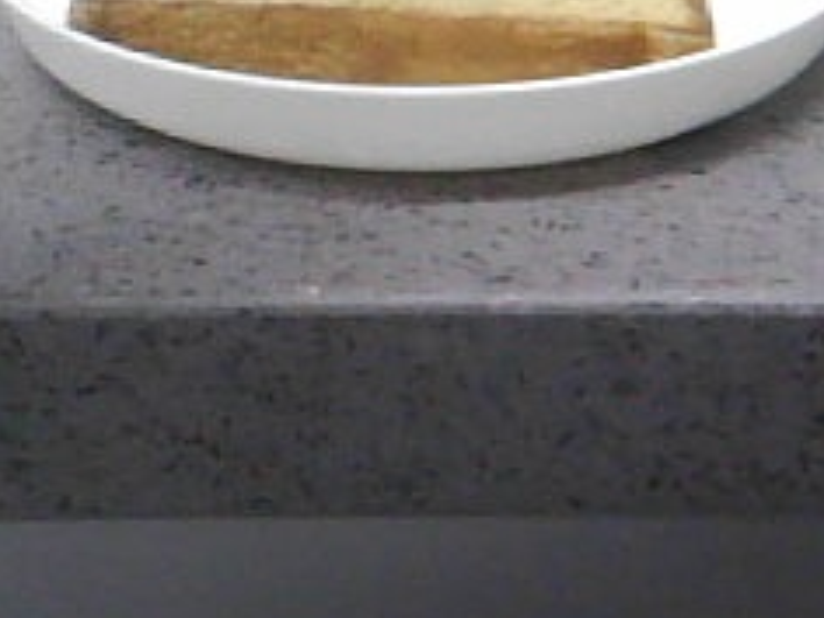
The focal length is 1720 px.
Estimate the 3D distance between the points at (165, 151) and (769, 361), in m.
0.11
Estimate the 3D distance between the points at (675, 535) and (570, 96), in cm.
8.3
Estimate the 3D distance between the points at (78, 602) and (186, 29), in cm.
10.3
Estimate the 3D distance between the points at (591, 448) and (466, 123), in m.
0.06
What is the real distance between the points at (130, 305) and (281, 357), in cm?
2.4
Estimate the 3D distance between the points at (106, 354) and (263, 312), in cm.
2.5
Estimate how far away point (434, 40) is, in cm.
30.3
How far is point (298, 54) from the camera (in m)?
0.31
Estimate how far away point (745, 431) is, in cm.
26.7
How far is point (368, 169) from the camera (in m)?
0.29
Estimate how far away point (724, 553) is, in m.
0.30
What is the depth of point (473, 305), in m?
0.26
